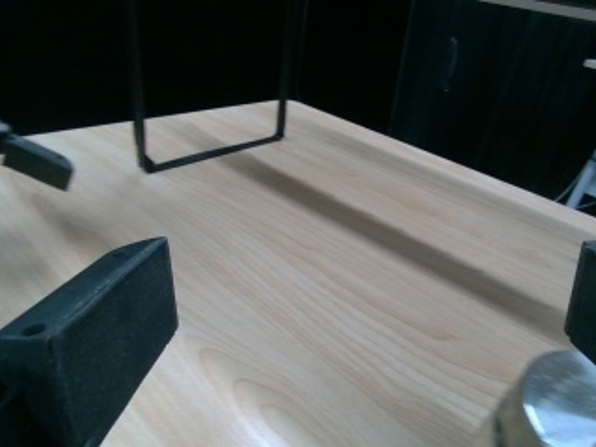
Am I right that point (x=183, y=73) is closer to the camera than the silver lid at (x=582, y=406), or not?
1) No 2) Yes
=> 1) No
what's the real distance point (x=183, y=73) to the silver lid at (x=582, y=406)
1) 135 centimetres 2) 281 centimetres
=> 1) 135 centimetres
Point (x=418, y=252) or point (x=591, y=425), which one's closer?
1) point (x=418, y=252) 2) point (x=591, y=425)
=> 2) point (x=591, y=425)
In the actual world, point (x=418, y=252) is how far from point (x=297, y=379)?
1) 17 centimetres 2) 38 centimetres
=> 1) 17 centimetres
